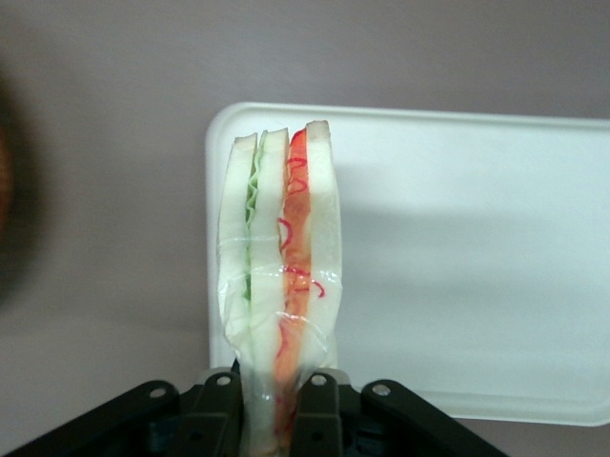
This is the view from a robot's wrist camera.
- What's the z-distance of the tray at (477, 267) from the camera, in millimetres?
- around 313 mm
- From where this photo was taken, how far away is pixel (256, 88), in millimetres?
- around 287 mm
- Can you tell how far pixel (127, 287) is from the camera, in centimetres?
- around 33.1 cm
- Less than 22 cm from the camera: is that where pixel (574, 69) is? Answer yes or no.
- no
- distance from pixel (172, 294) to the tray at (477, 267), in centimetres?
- around 26.7 cm
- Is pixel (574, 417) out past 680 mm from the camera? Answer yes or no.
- no
